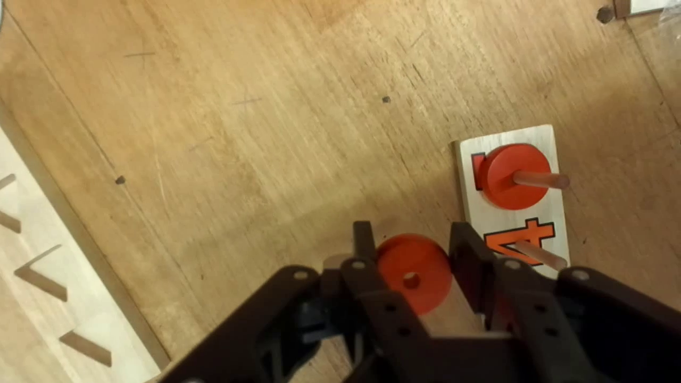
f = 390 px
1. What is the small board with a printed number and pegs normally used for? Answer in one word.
Counting
2. which one closer to camera, the spot at (439,138) or the spot at (388,319)?
the spot at (388,319)
3. What's the depth to the spot at (272,306) (centimeters)?
10.3 cm
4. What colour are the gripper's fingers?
Black
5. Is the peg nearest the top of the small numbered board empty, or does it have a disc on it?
It has a disc on it
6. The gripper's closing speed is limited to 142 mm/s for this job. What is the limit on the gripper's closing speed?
142 mm/s
7. Find the depth of the red round block at (417,277). (Unit: centimeters)
16.0 cm
8. Where along the depth axis is the spot at (558,343), counting from the camera (centimeters)?
8.4 cm
